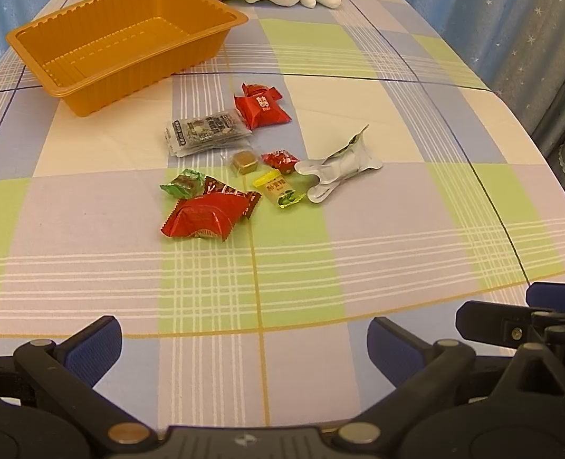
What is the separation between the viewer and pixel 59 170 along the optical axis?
358 mm

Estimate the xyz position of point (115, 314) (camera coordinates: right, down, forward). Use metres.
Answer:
(-0.130, 0.068, 0.285)

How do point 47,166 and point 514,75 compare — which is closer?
point 47,166

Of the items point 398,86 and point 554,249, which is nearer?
point 554,249

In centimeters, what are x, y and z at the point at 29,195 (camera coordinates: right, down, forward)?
(-25.0, -3.4, 33.3)

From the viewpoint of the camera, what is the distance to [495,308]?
0.16 meters

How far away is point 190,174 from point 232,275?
0.359 feet

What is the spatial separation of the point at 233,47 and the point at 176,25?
10.4 cm

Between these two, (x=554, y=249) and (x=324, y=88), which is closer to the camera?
(x=554, y=249)

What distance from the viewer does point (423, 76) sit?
0.58 meters

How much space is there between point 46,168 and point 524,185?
0.58 metres

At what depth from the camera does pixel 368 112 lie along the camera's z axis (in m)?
0.49

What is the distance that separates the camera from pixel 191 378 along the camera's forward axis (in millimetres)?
268

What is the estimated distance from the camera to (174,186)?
345 millimetres

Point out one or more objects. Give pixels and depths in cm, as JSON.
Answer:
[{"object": "large red packet", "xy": [204, 218], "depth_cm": 31.9}, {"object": "silver pouch", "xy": [338, 168], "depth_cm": 38.8}, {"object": "checked tablecloth", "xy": [96, 250], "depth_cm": 31.5}, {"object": "empty orange tray", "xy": [128, 41], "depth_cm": 50.6}, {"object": "dark packet", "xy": [204, 133], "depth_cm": 38.8}]

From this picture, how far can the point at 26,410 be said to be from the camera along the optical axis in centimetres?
5.6

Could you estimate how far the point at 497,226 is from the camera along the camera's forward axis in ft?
1.33
